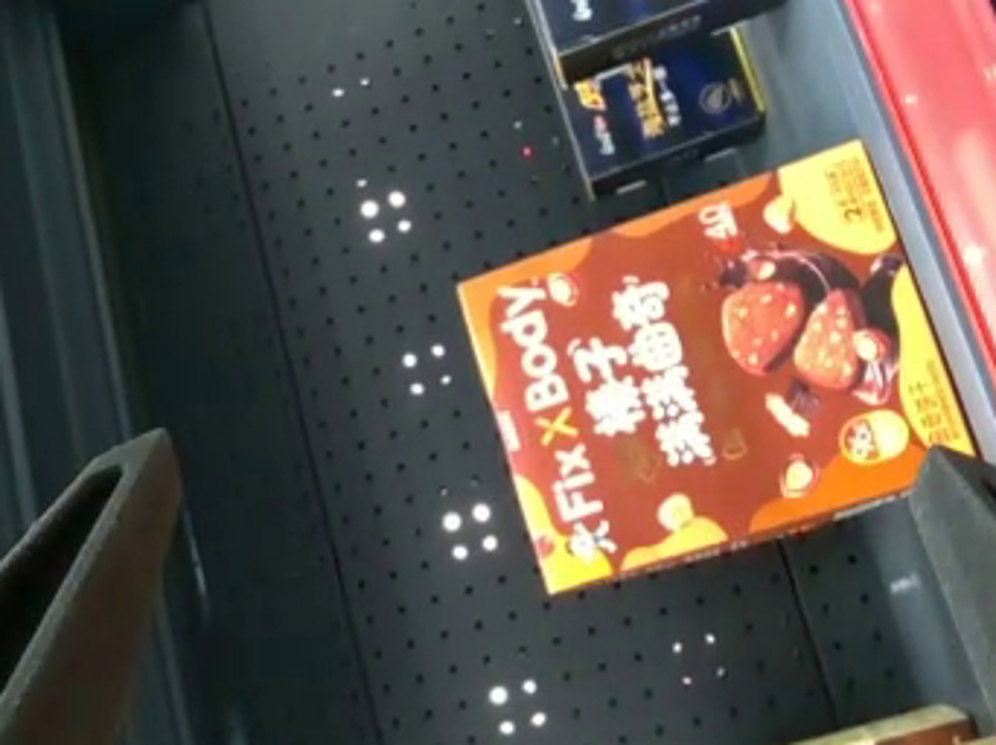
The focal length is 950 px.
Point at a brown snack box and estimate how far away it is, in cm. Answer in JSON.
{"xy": [723, 365], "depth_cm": 37.2}
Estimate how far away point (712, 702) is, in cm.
57.1
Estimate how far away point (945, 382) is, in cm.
35.4
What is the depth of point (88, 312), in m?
0.633
